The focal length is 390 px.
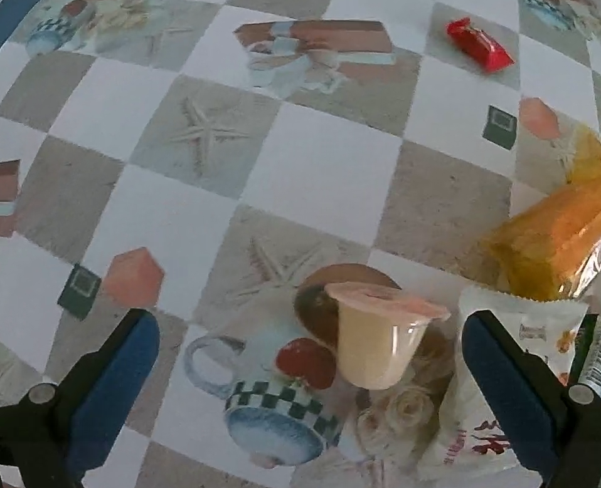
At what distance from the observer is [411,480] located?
150mm

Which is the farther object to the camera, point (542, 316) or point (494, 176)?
point (494, 176)

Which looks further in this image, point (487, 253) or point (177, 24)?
point (177, 24)

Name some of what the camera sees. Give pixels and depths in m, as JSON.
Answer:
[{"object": "white pouch", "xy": [473, 415], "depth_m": 0.133}, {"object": "counter", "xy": [310, 152], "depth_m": 0.188}]

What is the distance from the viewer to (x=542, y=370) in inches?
3.04

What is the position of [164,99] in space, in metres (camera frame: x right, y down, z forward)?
(-0.077, -0.080, 0.197)

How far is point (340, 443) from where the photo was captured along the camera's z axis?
15.6cm

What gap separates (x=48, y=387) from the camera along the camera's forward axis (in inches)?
2.72

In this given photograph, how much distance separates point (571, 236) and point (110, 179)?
0.736ft

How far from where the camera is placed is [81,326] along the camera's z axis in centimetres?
16.7

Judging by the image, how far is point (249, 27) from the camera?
209mm

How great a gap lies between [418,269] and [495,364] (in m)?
0.088

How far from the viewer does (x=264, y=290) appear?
0.173 m

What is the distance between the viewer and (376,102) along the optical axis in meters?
0.195

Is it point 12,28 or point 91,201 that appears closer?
point 91,201

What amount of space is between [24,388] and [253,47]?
0.235 meters

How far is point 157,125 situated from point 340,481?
0.201 metres

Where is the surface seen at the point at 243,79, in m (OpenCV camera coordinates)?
(-0.032, -0.091, 0.199)
